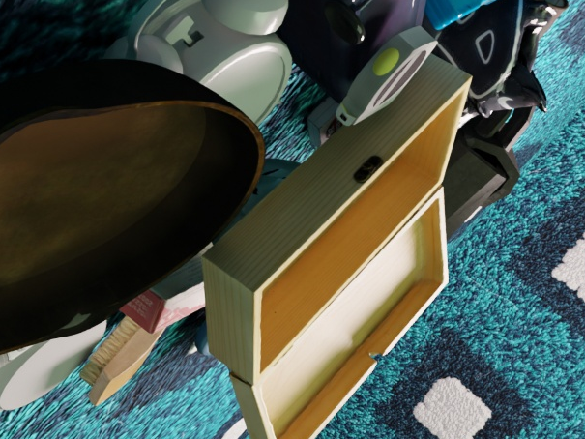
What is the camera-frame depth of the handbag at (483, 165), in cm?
95.4
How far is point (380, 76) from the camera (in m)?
0.56
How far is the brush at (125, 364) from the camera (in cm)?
81.5
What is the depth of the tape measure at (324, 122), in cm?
84.3
